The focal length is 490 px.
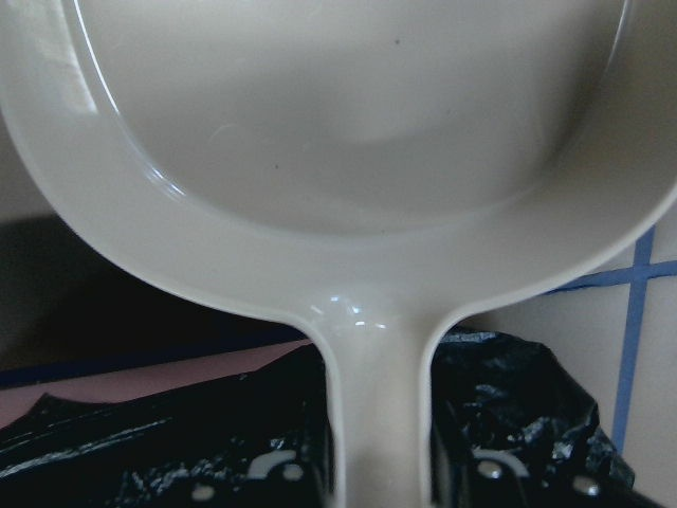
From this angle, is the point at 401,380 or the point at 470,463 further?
the point at 401,380

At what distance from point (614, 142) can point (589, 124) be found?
0.046 feet

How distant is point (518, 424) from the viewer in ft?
0.614

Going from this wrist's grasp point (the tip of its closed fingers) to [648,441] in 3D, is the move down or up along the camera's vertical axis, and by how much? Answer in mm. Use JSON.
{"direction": "down", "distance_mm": 71}

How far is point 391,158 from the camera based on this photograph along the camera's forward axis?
0.630 feet

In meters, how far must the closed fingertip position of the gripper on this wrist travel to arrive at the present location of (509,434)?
0.057

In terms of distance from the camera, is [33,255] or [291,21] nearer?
[291,21]

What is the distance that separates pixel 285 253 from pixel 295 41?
0.078 m

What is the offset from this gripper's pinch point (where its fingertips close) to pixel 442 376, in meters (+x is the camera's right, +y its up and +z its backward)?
(0.031, 0.006, -0.048)

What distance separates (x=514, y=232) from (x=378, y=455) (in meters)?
0.090

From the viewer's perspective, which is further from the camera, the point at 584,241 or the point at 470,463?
the point at 584,241

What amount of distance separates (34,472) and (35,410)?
0.112 feet

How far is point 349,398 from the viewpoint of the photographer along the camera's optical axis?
0.145 meters

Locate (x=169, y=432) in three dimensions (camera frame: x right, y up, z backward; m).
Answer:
(-0.072, -0.075, -0.208)

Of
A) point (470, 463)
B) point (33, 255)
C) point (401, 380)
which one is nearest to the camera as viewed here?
point (470, 463)

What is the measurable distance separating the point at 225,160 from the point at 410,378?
107 mm

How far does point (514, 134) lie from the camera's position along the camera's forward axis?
0.192 m

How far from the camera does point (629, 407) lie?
1.054ft

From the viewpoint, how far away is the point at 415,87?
0.187 meters

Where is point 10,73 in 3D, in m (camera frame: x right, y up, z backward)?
(-0.098, 0.053, -0.144)

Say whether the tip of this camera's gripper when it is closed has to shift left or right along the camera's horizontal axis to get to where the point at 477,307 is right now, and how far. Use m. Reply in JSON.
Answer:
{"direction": "right", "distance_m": 0.031}

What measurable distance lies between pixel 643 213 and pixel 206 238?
145 mm

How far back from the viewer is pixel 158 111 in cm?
18.3

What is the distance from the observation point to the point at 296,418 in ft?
0.656

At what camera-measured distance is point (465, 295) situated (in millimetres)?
158

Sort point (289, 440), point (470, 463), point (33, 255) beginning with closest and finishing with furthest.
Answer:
point (470, 463)
point (289, 440)
point (33, 255)

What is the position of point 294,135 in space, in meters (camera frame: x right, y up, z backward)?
(-0.018, 0.046, -0.190)
